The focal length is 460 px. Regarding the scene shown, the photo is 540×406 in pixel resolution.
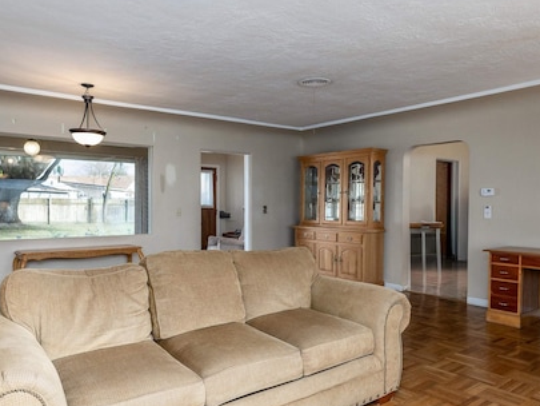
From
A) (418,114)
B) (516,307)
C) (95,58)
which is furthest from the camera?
(418,114)

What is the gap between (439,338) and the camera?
12.9ft

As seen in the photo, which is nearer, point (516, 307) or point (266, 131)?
point (516, 307)

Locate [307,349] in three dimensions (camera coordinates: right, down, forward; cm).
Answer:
(19, 75, 231)

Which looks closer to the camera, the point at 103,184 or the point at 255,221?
the point at 103,184

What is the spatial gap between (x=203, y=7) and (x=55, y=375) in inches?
78.3

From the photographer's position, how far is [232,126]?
247 inches

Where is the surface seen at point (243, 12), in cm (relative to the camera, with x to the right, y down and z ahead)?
(-15, -108, 263)

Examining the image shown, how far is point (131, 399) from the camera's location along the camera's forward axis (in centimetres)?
174

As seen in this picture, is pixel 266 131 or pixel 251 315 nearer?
pixel 251 315

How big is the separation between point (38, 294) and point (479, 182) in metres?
4.72

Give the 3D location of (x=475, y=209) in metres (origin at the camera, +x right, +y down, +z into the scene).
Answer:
(2.39, 0.07, 5.32)

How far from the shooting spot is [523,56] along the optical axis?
3437mm

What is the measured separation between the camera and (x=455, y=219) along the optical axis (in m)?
9.16

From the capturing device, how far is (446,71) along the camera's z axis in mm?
3785

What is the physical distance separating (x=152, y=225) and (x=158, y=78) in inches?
95.3

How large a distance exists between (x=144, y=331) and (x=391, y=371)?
1448 millimetres

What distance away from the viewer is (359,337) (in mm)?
2538

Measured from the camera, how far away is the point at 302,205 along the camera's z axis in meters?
6.92

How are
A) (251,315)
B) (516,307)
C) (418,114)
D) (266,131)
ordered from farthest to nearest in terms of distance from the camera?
(266,131) → (418,114) → (516,307) → (251,315)

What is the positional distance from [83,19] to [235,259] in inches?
67.2

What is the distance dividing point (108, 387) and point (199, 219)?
447cm

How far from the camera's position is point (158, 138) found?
5909mm
